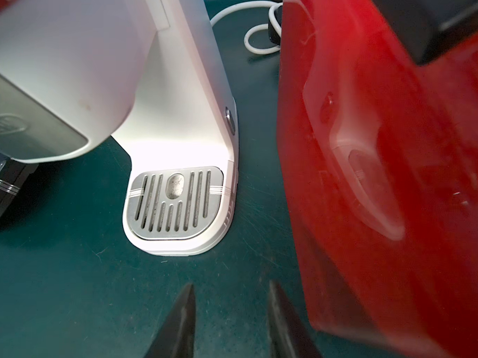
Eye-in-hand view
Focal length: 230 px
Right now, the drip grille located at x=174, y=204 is 15.4 cm from the gripper tips.
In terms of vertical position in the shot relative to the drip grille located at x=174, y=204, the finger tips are further down.
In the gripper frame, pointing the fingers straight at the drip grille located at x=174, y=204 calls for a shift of 5.3 cm to the left and 4.3 cm down.
